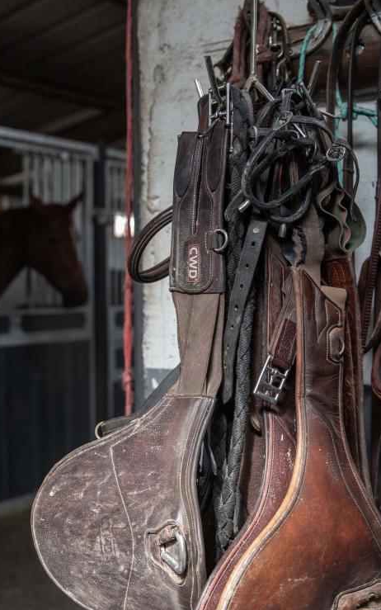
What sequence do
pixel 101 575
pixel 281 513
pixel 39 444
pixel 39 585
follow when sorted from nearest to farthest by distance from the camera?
pixel 281 513 → pixel 101 575 → pixel 39 585 → pixel 39 444

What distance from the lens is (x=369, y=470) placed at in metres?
1.10

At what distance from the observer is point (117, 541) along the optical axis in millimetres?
986

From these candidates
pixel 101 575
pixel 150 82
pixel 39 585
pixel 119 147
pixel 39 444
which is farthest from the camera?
pixel 119 147

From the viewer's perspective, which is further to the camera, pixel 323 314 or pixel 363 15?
pixel 363 15

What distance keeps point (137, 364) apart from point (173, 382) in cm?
40

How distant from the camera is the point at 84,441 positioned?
4.43 meters

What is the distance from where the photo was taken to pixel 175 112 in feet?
4.56

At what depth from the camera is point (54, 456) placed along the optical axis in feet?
13.9

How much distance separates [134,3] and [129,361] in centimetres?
72

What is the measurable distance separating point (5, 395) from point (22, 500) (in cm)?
62

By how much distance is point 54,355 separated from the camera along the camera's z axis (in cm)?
429

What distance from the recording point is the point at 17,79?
599 cm

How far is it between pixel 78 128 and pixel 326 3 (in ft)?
22.0

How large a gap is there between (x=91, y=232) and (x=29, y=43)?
1.81 metres

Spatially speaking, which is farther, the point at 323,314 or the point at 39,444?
the point at 39,444

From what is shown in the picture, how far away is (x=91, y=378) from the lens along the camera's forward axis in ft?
14.9

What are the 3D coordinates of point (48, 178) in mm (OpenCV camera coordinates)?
(-912, -808, 4614)

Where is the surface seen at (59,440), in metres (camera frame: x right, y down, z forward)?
(-0.79, 0.82, 4.29)

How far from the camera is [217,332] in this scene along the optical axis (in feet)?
3.16

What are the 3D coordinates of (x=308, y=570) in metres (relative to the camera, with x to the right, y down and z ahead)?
(0.14, 0.32, 0.84)

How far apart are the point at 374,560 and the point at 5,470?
11.1 feet

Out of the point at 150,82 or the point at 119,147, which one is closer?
the point at 150,82
